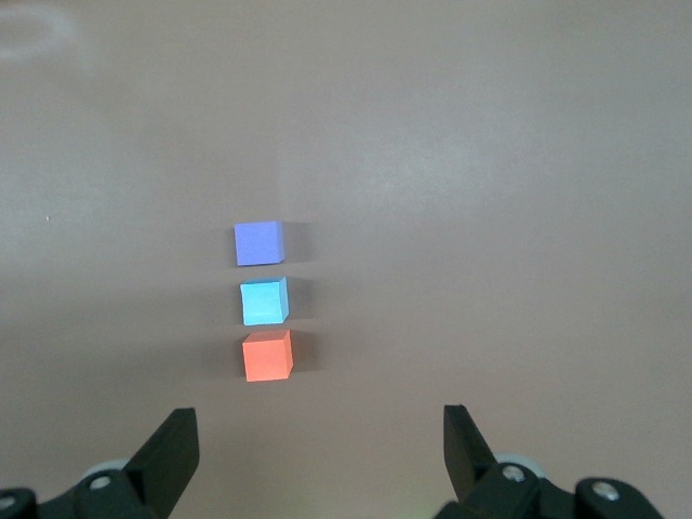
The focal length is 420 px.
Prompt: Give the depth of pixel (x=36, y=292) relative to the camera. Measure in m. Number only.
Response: 0.669

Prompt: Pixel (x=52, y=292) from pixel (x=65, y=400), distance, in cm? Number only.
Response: 18.3

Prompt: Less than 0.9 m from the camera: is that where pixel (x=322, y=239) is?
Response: yes

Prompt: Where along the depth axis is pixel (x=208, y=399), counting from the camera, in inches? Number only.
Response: 27.1

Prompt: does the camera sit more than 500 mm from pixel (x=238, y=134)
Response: yes

